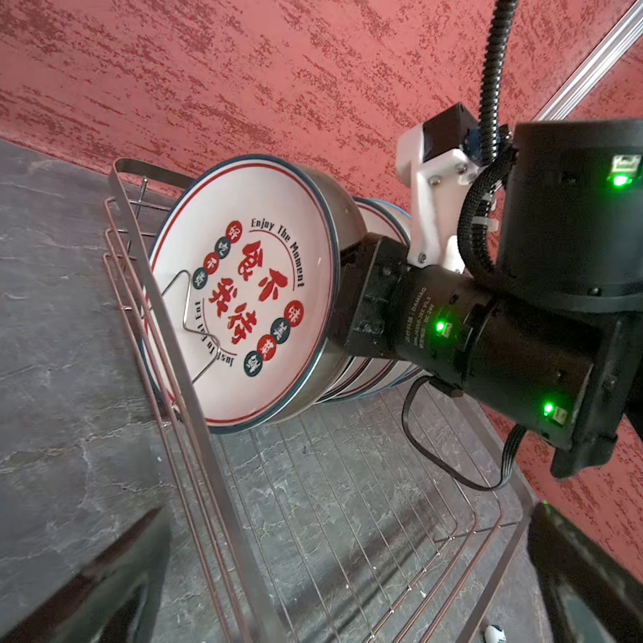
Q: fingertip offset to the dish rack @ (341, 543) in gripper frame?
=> left by 0.5 centimeters, down by 23.4 centimeters and forward by 15.0 centimeters
